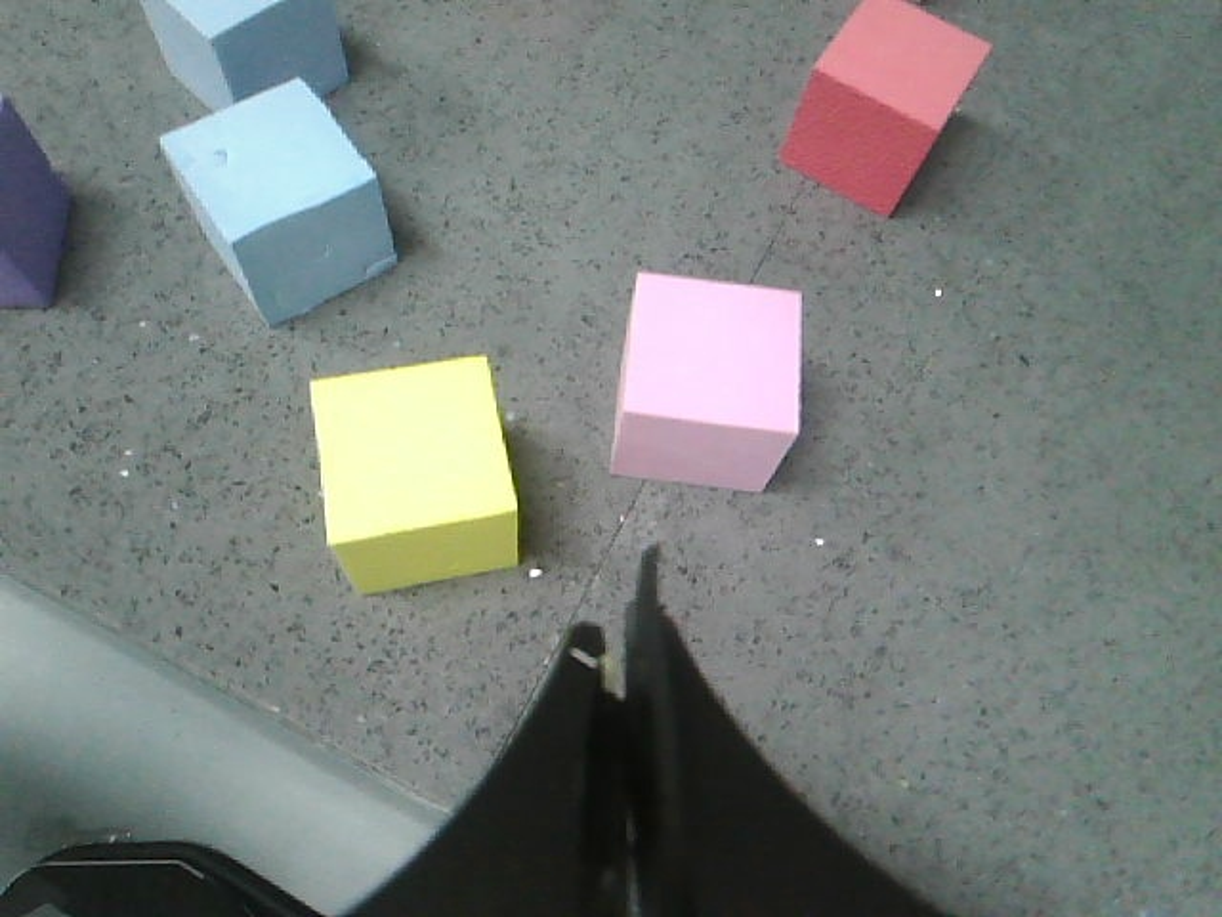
Q: Which would a vertical shutter slit moving right-to-left across the frame expose first, the pink cube located at (711, 371) or the blue block located at (281, 191)?
(A) the blue block
(B) the pink cube
A: B
Q: Pushing the purple cube located at (31, 190) away from the pink cube located at (711, 371): right or left, camera view?
(A) right
(B) left
A: B
Q: Imagine a barrier running down the right edge of the frame. Which would be nearer to it sideways, the blue block located at (281, 191) or the purple cube located at (31, 190)?
(A) the blue block
(B) the purple cube
A: A
Q: Sweeping your gaze down the frame from its upper edge, which would you notice first, the blue block located at (281, 191) or the pink cube located at (711, 371)?
(A) the blue block
(B) the pink cube
A: A
